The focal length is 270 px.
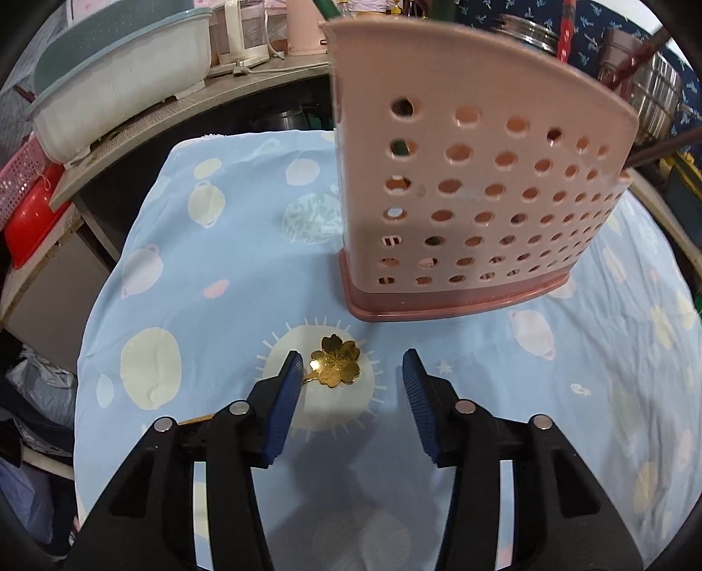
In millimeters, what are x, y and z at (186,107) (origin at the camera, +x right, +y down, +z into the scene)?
(-260, -279, 296)

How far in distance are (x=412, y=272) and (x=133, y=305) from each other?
0.200 m

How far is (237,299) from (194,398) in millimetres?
69

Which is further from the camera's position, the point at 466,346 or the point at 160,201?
the point at 160,201

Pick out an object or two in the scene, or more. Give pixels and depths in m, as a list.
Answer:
- pink perforated utensil holder (474, 197): 0.092 m
- flower-shaped bowl (335, 361): 0.142 m
- blue patterned cloth (210, 280): 0.171 m

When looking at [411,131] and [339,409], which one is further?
[339,409]

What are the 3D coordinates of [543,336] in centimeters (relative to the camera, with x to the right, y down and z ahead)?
(13.1, 3.5, 14.8)

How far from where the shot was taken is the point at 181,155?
266 millimetres

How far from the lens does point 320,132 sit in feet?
0.883

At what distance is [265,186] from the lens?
218 millimetres

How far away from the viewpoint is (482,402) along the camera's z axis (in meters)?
0.128

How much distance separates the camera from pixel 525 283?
0.152 meters

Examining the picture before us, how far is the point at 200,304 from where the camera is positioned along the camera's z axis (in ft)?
0.524

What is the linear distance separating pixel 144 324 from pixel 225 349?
7.3 cm

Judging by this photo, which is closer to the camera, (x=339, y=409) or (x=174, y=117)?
(x=339, y=409)

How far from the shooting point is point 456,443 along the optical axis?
6.5cm

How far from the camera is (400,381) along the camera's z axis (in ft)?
0.452

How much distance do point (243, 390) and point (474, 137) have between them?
0.157 m
